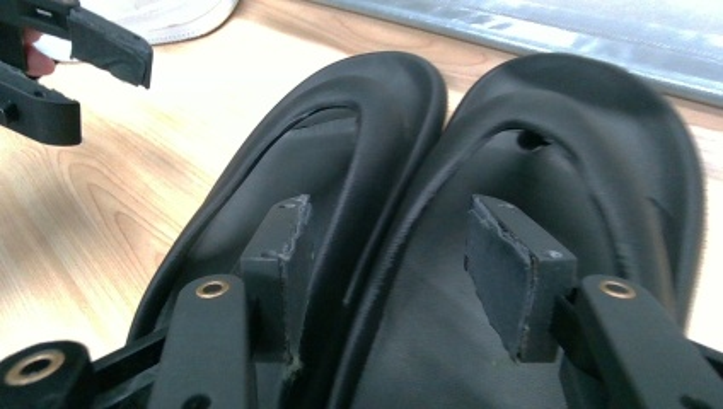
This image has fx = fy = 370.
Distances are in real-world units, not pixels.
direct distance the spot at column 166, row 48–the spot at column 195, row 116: 119 mm
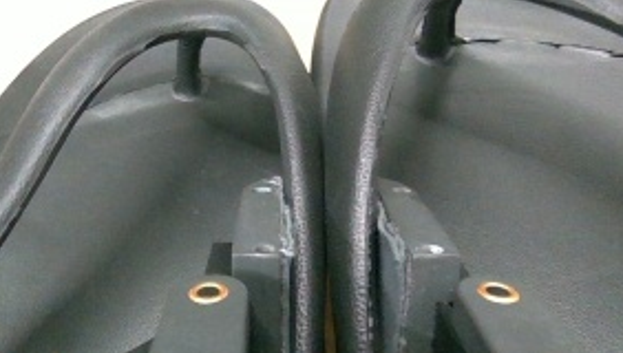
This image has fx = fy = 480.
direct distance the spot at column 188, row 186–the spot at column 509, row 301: 122 mm
